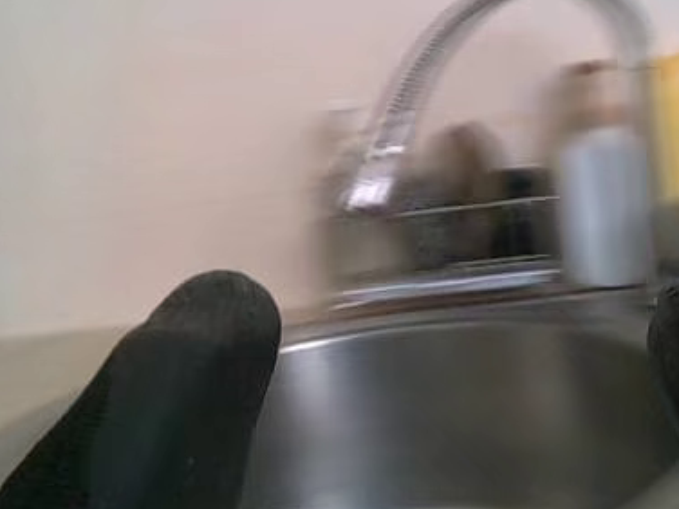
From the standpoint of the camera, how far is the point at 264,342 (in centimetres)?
10.2

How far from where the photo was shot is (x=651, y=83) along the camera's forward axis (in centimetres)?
58.5

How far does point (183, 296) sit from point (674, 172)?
0.564 meters

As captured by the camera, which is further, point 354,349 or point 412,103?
point 354,349

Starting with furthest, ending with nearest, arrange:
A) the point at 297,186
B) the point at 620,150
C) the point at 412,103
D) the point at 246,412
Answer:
1. the point at 297,186
2. the point at 620,150
3. the point at 412,103
4. the point at 246,412

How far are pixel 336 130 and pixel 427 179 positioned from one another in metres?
0.095

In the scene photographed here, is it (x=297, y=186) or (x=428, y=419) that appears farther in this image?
(x=297, y=186)

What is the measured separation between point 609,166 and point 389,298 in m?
0.211

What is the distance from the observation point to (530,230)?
1.966ft

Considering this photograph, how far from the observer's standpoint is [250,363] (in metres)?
0.095

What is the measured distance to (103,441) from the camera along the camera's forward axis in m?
0.066

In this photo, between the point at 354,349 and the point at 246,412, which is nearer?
the point at 246,412

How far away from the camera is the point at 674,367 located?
9.4 cm

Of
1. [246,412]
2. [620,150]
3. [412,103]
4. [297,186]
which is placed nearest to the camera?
[246,412]

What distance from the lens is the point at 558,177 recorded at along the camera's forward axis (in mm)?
608

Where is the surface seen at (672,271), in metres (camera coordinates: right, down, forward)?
(0.241, 0.013, 0.509)

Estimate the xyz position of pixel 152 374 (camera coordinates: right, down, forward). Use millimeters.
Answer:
(-18, 11, 73)

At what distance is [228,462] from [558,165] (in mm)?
573

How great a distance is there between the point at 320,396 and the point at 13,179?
1.478 feet

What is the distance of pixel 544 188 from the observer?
0.610 m

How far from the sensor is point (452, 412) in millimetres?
579

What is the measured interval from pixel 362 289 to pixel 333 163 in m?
0.115

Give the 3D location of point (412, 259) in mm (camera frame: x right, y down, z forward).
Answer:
(63, 4, 629)
